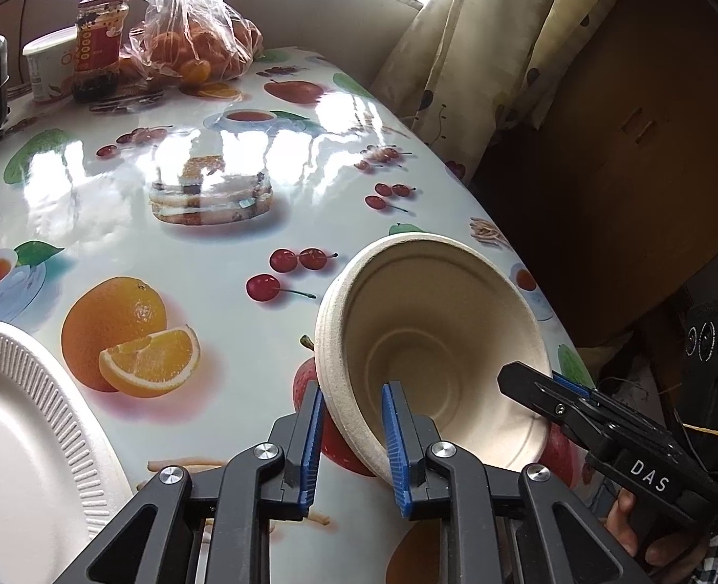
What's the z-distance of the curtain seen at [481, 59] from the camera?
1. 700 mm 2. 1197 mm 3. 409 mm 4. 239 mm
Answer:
3
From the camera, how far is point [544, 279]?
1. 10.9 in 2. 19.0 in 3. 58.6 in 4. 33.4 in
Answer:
4
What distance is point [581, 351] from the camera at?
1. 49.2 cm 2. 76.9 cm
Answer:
2
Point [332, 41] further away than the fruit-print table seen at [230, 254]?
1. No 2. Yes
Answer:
2
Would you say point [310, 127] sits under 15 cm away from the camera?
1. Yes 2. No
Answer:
2
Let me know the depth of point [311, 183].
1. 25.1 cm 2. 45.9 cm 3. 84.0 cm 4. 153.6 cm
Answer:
1
